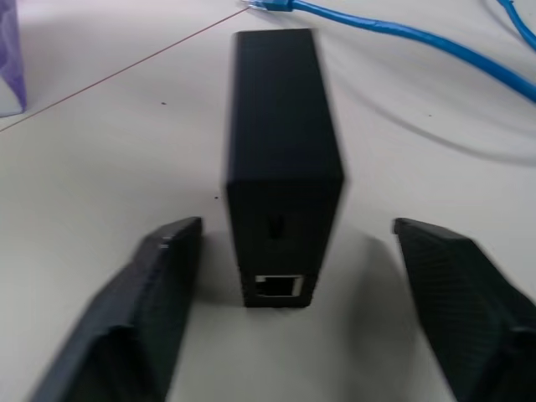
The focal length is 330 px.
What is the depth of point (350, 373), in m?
0.083
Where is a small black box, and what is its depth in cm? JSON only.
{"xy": [280, 181], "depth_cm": 5.7}
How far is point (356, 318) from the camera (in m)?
0.091
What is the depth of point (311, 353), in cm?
8.6
